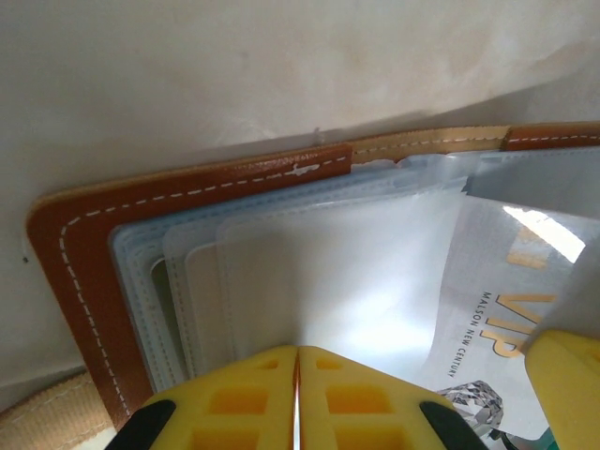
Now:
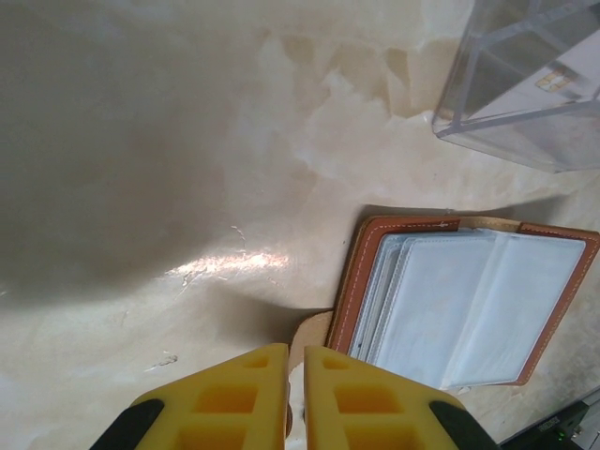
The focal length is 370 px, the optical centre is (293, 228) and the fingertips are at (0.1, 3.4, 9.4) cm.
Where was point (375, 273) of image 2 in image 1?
[133, 305]
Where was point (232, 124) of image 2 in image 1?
out of view
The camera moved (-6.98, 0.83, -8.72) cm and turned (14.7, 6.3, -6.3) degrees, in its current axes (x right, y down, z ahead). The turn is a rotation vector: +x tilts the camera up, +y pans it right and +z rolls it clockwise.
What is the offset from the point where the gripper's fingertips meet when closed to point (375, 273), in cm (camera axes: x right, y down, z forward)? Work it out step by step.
In image 1: (133, 305)
Lens distortion: small
Without the rotation = (133, 305) rotated by (-14.7, -6.3, 6.3) degrees = (50, 396)
Shift in x = 50 - 375 = -325 px
Pixels from centre = 50 - 293 = -243 px
Depth = (focal length * move right - pixels from centre * move ahead) / shift = (370 * (-6.98) - (-243) * (-8.72)) / (-325) = (-2582.6 - 2118.96) / (-325) = -4701.56 / (-325) = 14.5 cm
Right of the camera = (x - centre x) * depth / focal length = (375 - 293) * 14.5 / 370 = 3.2 cm
Down from the camera = (y - centre y) * depth / focal length = (273 - 228) * 14.5 / 370 = 1.8 cm
From the fingertips = (right, down, depth) - fingertips = (3.2, 1.8, 14.5) - (0.1, 3.4, 9.4) = (3.1, -1.6, 5.1) cm
Would the fingertips close on that exact spot? no
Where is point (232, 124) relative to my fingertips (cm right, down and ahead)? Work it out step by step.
In image 1: out of view, so can't triangulate
Estimated depth ≈ 9.9 cm
Right of the camera = (x - centre x) * depth / focal length = (232 - 293) * 9.9 / 370 = -1.6 cm
Down from the camera = (y - centre y) * depth / focal length = (124 - 228) * 9.9 / 370 = -2.8 cm
From the fingertips = (right, down, depth) - fingertips = (-1.6, -2.8, 9.9) - (0.1, 3.4, 9.4) = (-1.7, -6.2, 0.5) cm
Would the fingertips close on that exact spot? no
